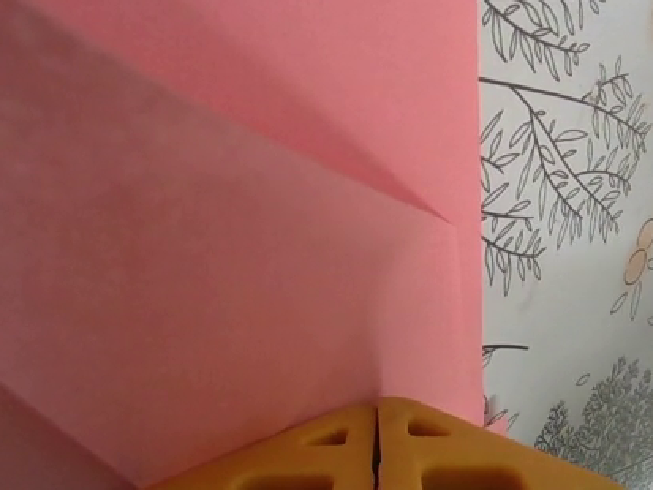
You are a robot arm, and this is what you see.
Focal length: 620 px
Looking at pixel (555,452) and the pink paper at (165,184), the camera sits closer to the pink paper at (165,184).
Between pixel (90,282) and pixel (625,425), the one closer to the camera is pixel (90,282).
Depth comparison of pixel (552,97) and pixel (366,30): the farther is pixel (552,97).
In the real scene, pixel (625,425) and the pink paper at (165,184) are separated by 160 millimetres, point to point.
